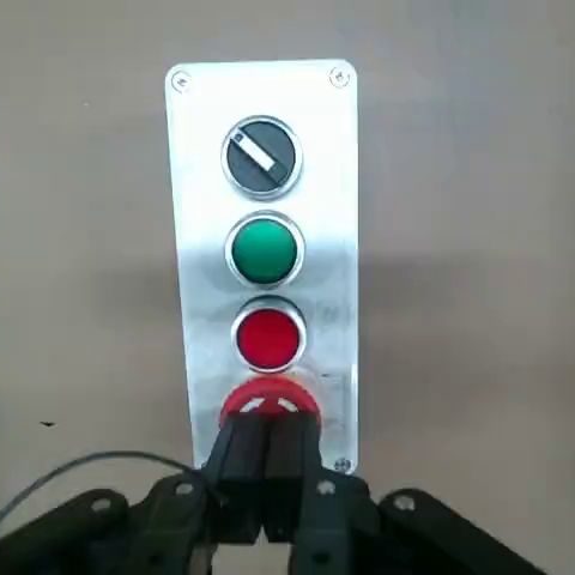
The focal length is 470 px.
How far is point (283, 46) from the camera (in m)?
0.229
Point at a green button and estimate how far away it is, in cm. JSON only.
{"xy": [265, 248], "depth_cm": 17.2}
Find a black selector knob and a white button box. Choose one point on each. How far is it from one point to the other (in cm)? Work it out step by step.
Black selector knob: at (262, 156), depth: about 16.4 cm
White button box: at (326, 216), depth: about 17.7 cm
Difference across the image: about 3.0 cm
Depth difference = 17.7 - 16.4 = 1.3 cm
Straight-line distance = sqrt(difference across the image^2 + depth difference^2) = sqrt(3.0^2 + 1.3^2) = 3.3 cm
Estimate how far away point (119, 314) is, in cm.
25.6
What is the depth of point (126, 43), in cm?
22.9
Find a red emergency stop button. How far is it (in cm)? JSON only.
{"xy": [270, 407], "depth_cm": 16.6}
